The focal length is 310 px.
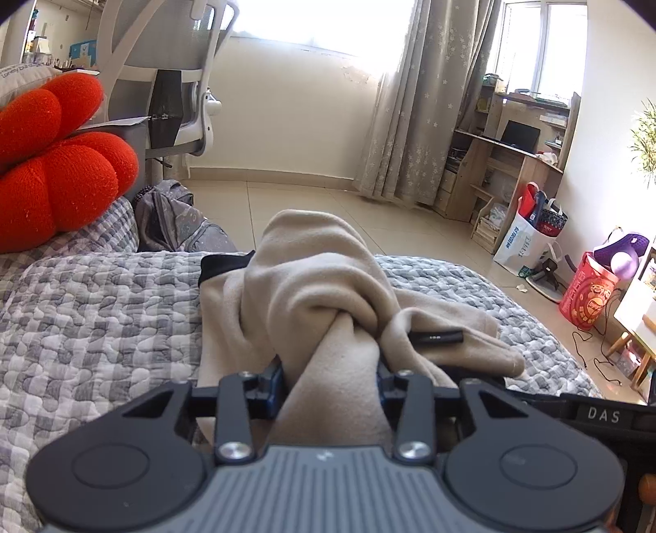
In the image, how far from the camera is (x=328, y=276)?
0.451 feet

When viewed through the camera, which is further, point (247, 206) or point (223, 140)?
point (223, 140)

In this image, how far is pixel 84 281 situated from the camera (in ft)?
0.80

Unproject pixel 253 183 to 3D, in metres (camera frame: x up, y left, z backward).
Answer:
(0.749, 0.496, -2.040)

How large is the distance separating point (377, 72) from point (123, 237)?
2160 mm

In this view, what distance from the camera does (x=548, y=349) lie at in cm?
29.6

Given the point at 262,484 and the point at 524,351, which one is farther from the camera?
the point at 524,351

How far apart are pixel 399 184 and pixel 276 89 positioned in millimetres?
1136

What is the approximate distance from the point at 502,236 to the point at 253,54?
2034 millimetres

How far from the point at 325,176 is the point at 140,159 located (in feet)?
5.56

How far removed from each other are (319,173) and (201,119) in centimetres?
137.1

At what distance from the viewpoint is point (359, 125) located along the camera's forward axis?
2.03m

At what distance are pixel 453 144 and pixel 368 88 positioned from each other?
780 mm

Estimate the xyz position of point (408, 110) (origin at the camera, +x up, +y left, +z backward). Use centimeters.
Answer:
(122.2, -58.6, -178.6)

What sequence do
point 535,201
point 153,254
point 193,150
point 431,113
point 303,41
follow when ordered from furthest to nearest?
point 431,113 > point 303,41 > point 535,201 > point 193,150 > point 153,254

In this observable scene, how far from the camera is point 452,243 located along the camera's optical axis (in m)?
1.77

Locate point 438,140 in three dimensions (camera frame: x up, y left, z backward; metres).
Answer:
(1.108, -0.861, -1.980)

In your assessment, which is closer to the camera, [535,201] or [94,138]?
[94,138]

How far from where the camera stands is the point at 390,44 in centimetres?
159.6

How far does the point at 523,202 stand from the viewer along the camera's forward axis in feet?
4.81

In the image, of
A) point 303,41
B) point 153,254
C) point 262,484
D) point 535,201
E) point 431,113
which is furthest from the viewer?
point 431,113

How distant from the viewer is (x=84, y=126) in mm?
494

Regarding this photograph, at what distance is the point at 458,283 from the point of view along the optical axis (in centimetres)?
38.9
